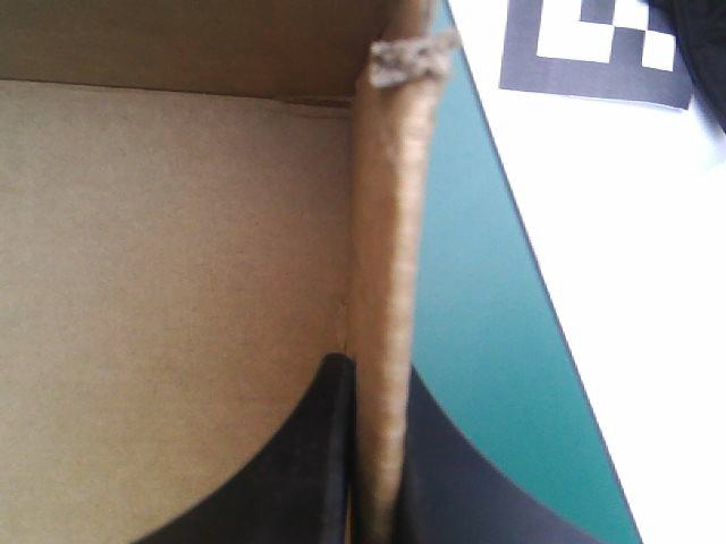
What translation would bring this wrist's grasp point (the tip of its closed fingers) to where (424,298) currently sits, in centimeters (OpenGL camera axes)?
(2.2, 1.2, -8.9)

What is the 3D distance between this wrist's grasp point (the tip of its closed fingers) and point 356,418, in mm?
25

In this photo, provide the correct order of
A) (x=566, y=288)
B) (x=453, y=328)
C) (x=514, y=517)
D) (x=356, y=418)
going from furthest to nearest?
(x=566, y=288)
(x=453, y=328)
(x=356, y=418)
(x=514, y=517)

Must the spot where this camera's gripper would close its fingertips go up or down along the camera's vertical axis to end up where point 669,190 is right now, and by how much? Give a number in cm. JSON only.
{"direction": "up", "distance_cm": 7.2}

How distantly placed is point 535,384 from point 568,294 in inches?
6.36

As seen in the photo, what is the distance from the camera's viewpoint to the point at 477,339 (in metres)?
0.217

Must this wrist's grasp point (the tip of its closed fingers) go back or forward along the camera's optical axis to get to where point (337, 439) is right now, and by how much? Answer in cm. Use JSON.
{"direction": "back", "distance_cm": 3.7}

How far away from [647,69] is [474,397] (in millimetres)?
319

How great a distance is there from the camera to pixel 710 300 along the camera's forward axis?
1.287 ft

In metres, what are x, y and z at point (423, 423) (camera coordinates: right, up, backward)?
(0.010, -0.028, -0.089)

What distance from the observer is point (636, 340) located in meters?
0.371

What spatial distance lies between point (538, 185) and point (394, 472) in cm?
35.0

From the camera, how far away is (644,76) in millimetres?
415

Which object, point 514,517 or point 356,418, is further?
point 356,418

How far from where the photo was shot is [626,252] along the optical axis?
1.261 ft

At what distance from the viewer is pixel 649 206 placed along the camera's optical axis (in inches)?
15.85

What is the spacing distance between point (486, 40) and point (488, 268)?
0.242m

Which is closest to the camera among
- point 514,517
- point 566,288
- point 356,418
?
point 514,517

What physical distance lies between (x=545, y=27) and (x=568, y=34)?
0.060 feet

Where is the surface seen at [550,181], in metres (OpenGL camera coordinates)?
(0.134, 0.046, -0.399)

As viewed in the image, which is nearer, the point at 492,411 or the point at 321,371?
the point at 321,371

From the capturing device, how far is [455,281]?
21.4 centimetres

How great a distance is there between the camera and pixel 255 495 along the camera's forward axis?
0.069m

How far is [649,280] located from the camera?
1.247 feet

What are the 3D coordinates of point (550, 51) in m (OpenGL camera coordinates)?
(0.135, 0.139, -0.404)

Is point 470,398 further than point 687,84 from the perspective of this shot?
No
